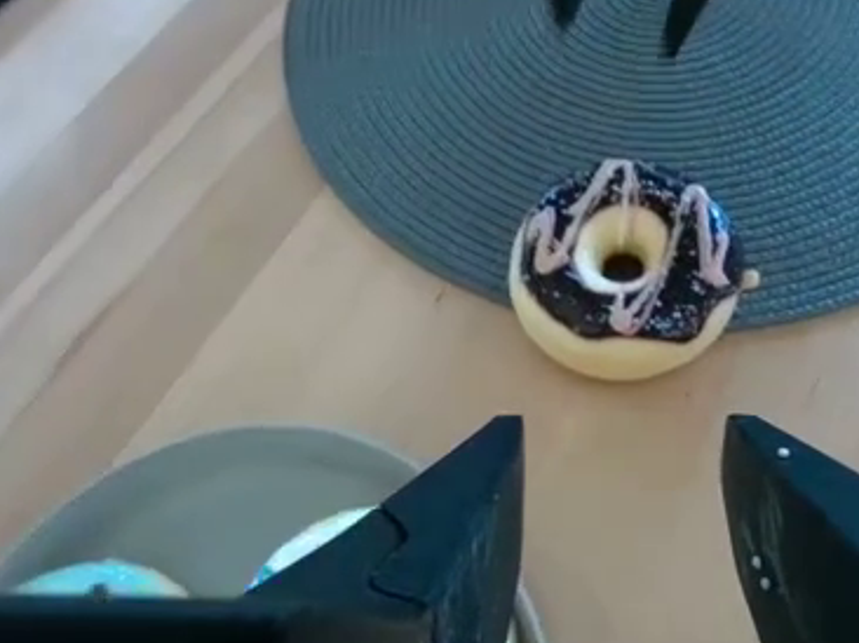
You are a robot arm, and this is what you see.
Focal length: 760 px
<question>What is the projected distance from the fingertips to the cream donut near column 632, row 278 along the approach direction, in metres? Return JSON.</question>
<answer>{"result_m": 0.163}</answer>
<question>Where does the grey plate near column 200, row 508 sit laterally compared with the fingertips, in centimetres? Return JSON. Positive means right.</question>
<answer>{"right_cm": -13.0}</answer>
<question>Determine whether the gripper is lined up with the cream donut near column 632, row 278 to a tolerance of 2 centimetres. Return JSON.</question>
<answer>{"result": false}</answer>
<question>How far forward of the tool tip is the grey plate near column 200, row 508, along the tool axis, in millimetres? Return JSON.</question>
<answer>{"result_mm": 136}</answer>
